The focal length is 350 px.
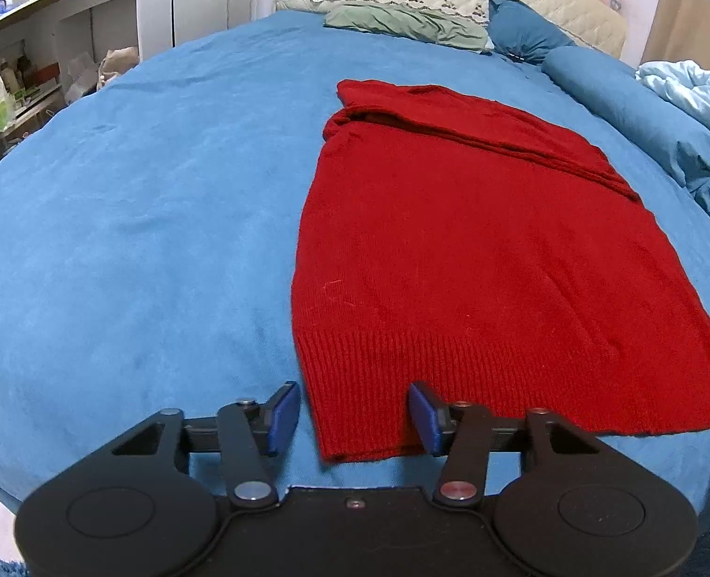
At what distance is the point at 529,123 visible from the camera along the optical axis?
0.458 metres

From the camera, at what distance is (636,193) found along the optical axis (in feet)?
1.192

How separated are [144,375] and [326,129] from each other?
0.281 metres

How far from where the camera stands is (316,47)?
25.90 inches

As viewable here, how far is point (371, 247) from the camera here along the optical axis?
214mm

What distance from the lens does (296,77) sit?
0.461 meters

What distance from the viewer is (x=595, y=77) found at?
27.04 inches

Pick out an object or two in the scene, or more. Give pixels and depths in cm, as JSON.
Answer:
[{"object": "red sweater", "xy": [477, 249], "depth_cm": 22.8}, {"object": "blue bed", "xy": [150, 197], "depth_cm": 22.1}]

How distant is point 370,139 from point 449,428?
292 mm

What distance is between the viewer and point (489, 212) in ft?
0.854

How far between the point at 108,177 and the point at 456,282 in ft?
0.959

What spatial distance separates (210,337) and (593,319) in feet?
0.780

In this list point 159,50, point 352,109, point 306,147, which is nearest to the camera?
point 306,147

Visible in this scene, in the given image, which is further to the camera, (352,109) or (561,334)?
(352,109)

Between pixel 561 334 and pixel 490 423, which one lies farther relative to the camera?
pixel 561 334

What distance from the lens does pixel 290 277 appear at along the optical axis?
188 mm

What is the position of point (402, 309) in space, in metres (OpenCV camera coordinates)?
(0.026, 0.011, 0.185)

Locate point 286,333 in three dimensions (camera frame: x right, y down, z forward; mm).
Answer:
(-33, 21, 165)
